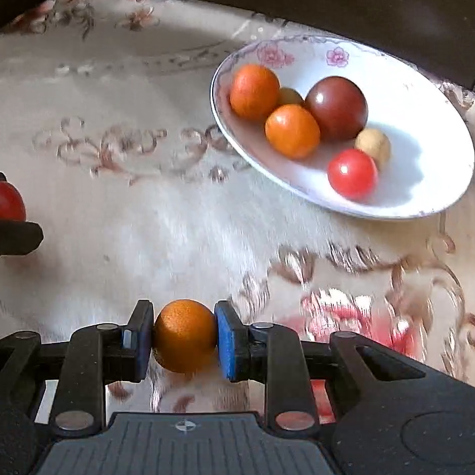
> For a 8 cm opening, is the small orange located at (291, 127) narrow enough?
Yes.
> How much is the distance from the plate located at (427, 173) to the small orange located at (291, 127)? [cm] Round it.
About 10 cm.
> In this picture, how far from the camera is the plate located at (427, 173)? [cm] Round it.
Around 21 cm.
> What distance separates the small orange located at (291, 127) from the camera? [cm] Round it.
The small orange located at (291, 127) sits about 21 cm away.
